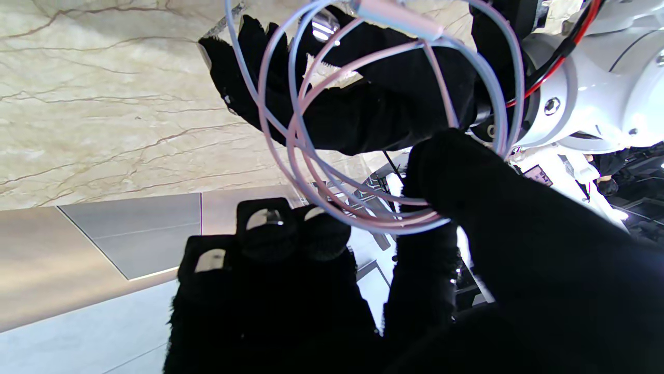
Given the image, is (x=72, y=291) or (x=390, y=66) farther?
(x=72, y=291)

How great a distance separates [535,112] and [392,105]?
99mm

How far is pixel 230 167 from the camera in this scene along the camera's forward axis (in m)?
0.474

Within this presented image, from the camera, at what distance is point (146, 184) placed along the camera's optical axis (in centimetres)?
40.2

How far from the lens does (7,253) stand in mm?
325

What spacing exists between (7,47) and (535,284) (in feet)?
1.013

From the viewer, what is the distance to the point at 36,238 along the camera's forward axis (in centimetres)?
35.0

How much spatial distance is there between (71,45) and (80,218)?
0.958 ft

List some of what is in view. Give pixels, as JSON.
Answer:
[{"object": "coil", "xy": [374, 219]}]

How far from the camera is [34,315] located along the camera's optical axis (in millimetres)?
320

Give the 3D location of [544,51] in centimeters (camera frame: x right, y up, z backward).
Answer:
(13.2, 8.4, -17.3)

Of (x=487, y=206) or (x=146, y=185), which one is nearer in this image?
(x=487, y=206)

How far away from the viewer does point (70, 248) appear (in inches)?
14.72

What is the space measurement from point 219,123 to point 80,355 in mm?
325

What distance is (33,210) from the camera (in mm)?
342

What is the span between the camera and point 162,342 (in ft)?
1.329

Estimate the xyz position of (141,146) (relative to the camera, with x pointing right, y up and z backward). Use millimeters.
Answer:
(-224, 47, -332)

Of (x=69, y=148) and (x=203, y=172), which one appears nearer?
(x=69, y=148)
